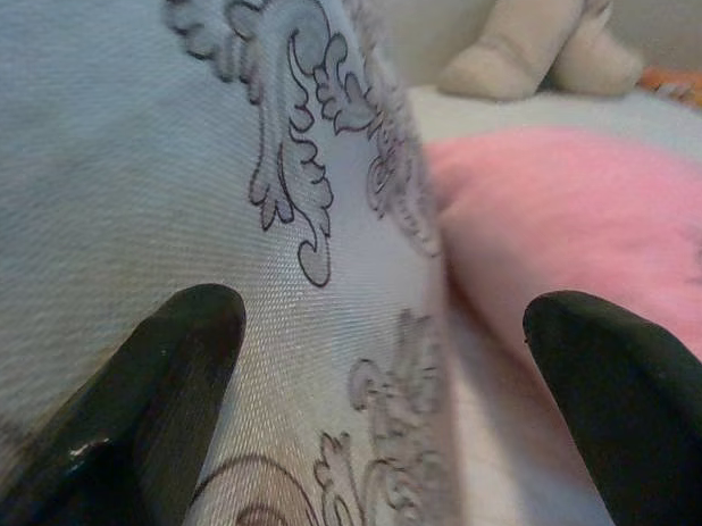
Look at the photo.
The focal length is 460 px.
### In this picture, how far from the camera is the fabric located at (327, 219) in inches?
6.8

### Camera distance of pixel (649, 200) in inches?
11.9

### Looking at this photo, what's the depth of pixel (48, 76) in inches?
3.3

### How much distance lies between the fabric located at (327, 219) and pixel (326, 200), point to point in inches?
0.3

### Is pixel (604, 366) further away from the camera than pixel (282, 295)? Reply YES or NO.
NO

